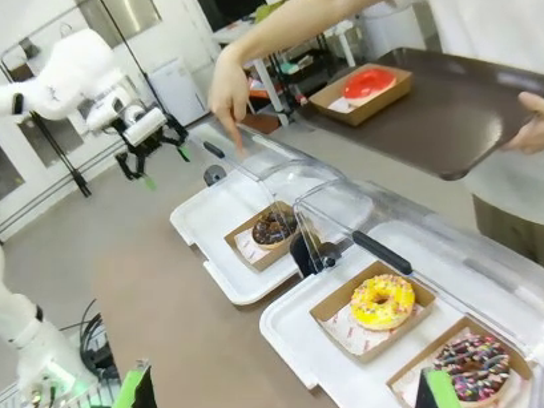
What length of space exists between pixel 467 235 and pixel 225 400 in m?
0.44

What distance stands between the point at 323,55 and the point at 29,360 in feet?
9.32

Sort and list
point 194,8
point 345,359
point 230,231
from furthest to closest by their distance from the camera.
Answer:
point 194,8 → point 230,231 → point 345,359

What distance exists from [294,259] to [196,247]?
31.7 cm

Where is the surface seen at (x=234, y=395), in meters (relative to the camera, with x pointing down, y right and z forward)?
(0.281, -0.055, 0.669)

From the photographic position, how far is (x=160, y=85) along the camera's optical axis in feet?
13.45

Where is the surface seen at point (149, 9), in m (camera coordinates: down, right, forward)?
(-1.808, -1.112, 4.121)

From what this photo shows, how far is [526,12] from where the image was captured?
0.56m

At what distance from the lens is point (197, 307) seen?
2.837 ft

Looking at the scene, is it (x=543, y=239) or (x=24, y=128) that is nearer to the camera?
(x=543, y=239)

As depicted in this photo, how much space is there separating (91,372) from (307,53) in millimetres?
2714

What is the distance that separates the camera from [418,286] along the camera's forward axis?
659 millimetres

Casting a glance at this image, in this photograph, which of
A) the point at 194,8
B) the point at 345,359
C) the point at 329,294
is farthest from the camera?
the point at 194,8

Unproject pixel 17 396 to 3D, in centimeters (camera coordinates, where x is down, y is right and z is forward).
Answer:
(48.3, -65.4, 104.5)

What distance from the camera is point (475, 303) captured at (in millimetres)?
604

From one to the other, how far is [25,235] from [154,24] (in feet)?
7.41

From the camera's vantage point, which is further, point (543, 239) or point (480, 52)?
point (543, 239)

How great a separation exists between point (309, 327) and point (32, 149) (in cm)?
399.3

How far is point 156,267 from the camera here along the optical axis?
1032 millimetres

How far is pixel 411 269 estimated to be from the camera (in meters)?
0.66

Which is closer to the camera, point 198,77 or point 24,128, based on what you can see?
point 24,128

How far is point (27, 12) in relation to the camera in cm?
361.2

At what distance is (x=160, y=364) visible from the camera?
0.79 metres
